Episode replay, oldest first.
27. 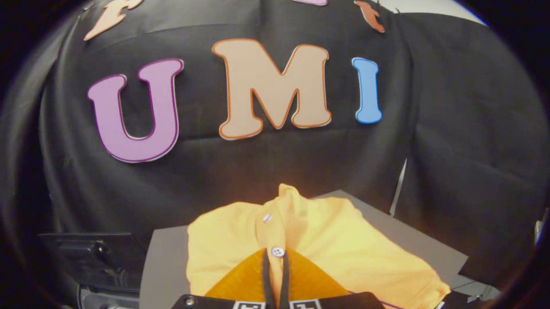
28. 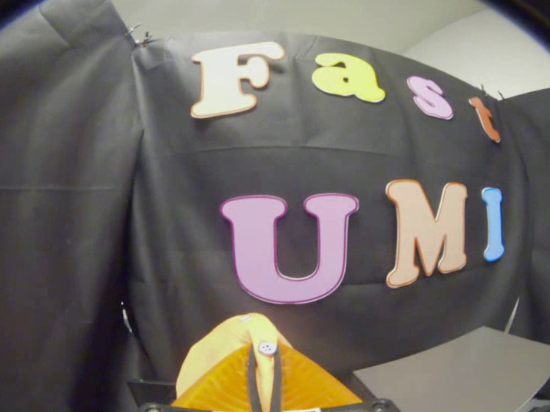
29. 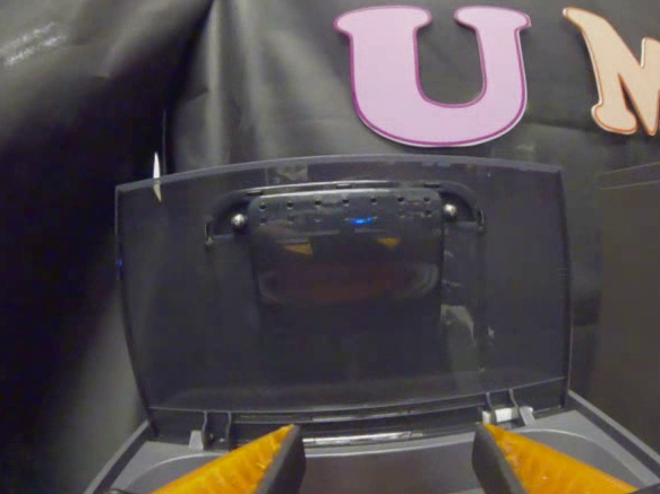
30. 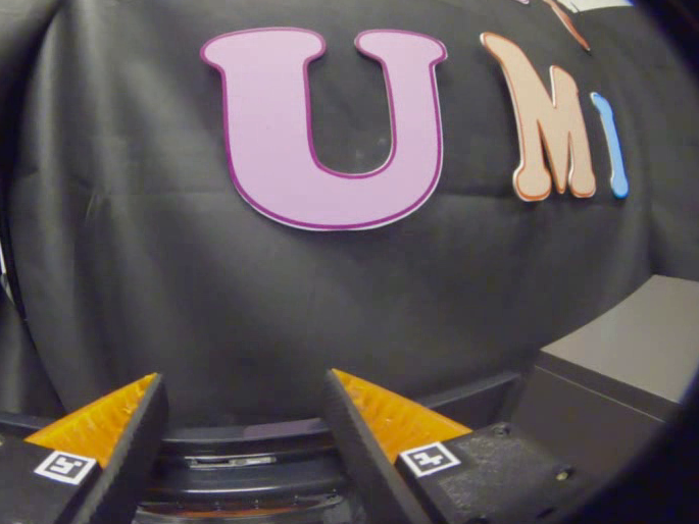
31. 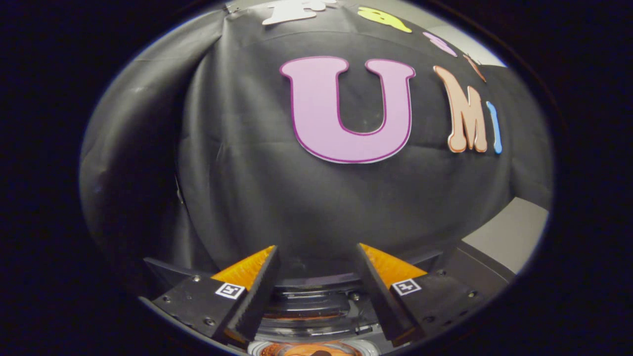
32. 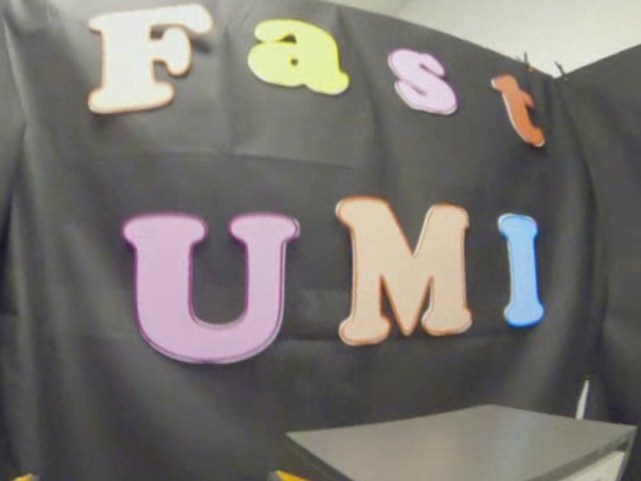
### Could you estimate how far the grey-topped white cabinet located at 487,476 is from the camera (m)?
0.342 m

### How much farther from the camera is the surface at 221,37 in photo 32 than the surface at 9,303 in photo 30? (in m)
0.672 m

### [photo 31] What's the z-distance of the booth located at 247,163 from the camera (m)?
0.322 m

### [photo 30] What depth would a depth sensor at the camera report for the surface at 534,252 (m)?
0.471 m

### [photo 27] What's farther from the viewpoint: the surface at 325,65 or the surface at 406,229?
the surface at 325,65

